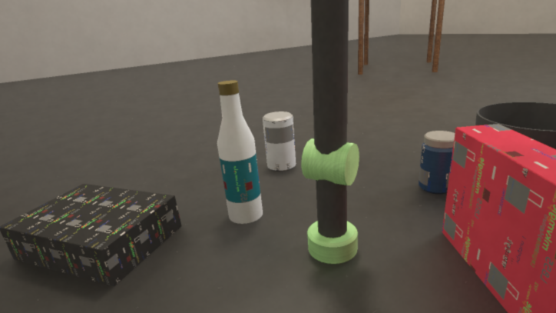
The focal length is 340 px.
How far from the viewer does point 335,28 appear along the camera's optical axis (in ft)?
1.199

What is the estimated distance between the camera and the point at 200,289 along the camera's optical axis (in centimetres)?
43.6

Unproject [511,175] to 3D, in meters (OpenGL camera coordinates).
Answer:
(0.237, -0.020, -0.343)

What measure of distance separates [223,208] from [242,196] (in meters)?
0.090

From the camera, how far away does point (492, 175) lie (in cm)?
37.3

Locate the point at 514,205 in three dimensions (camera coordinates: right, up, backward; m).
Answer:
(0.240, -0.050, -0.341)

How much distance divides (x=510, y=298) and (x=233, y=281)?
1.051 feet

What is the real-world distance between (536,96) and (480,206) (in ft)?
3.440

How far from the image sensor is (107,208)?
0.535 metres

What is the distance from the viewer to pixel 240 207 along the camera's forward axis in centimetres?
56.3

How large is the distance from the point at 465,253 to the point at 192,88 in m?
1.721

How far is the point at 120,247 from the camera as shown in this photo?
46.1 cm

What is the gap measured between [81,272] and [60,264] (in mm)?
41

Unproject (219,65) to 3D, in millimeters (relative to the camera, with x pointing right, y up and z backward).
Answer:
(-488, 750, -2857)

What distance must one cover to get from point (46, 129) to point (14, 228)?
0.956 meters

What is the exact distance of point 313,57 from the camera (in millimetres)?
389

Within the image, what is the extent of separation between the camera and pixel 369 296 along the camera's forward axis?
15.79 inches

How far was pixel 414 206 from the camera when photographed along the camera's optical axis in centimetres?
58.0
